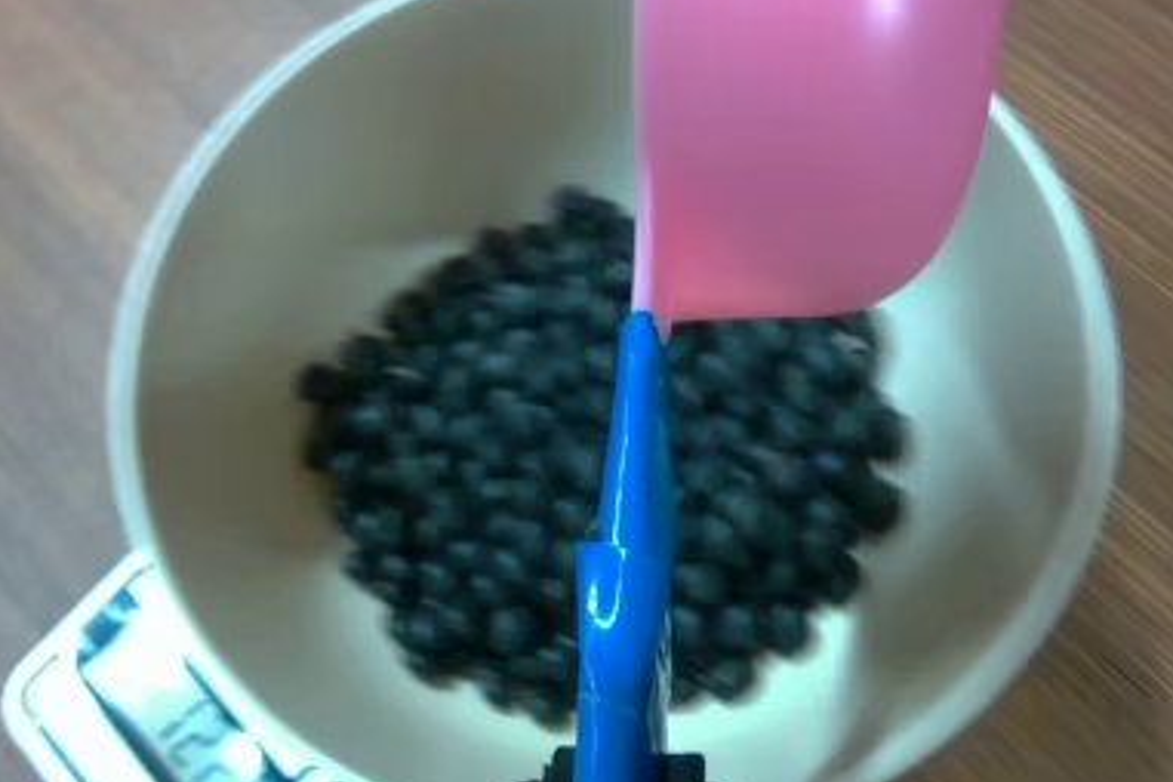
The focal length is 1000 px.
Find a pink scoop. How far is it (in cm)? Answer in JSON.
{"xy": [814, 16], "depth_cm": 10.0}
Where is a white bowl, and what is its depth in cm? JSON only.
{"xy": [404, 140], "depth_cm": 21.6}
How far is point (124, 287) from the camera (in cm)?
29.7
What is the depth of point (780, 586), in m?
0.208
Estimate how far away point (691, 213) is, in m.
0.110
